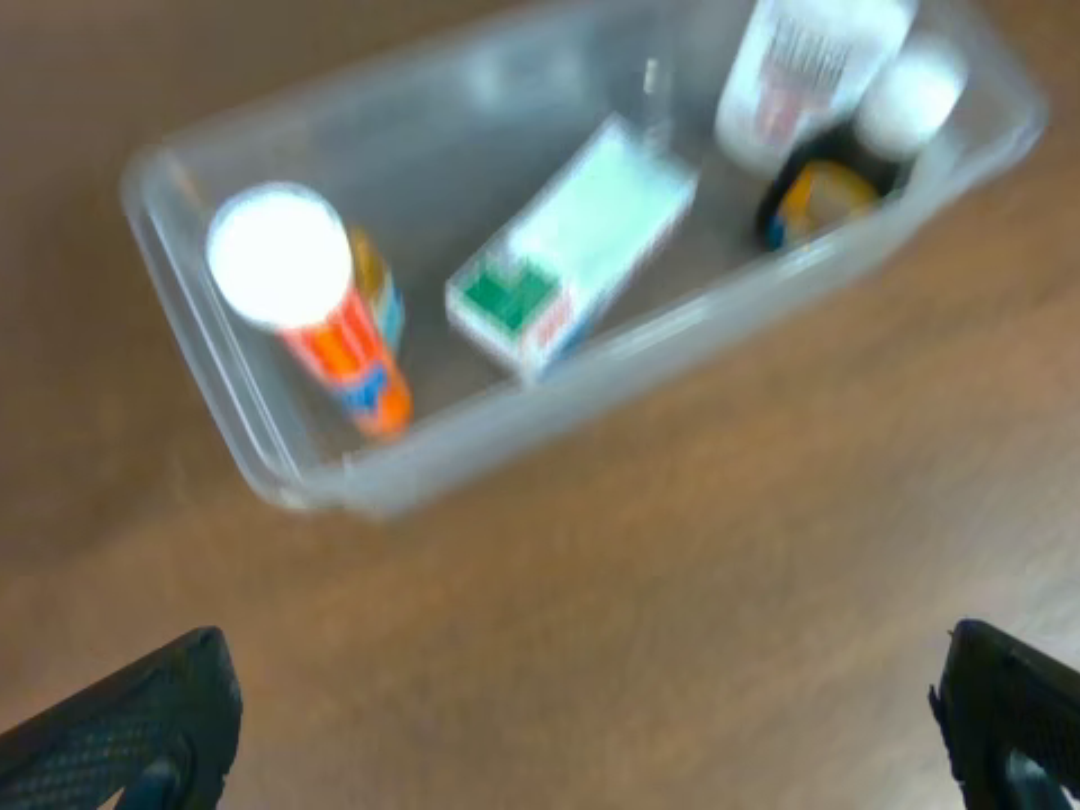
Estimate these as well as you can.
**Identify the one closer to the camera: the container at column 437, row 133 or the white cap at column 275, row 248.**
the white cap

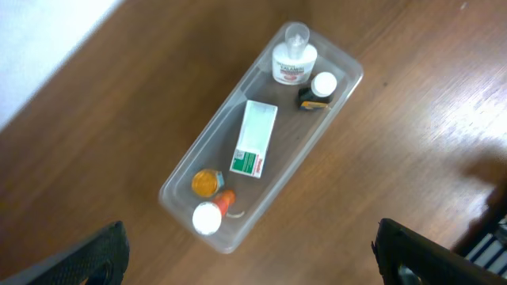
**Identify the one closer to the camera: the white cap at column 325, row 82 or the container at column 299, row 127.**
the white cap

